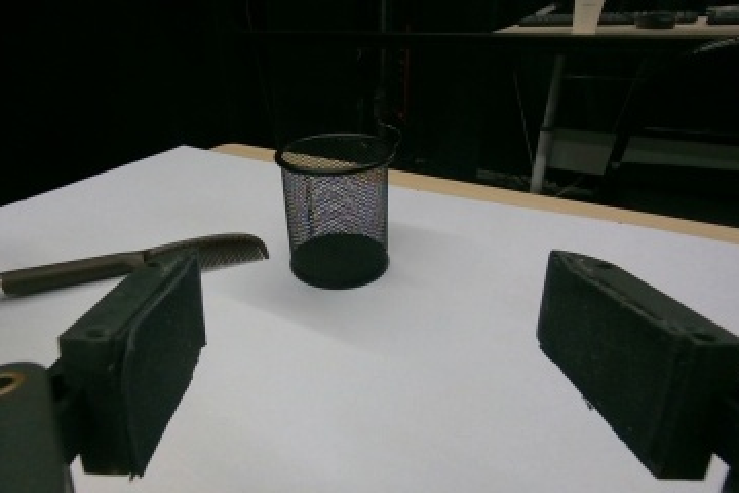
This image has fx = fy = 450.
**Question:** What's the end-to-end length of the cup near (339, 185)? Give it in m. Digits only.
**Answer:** 0.126

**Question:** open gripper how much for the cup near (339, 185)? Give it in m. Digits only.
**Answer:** 0.075

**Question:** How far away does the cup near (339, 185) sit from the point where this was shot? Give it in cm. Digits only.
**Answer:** 30.4

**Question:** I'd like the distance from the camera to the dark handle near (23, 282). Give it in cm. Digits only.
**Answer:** 34.8

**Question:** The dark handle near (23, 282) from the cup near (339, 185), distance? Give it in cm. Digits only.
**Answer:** 26.1

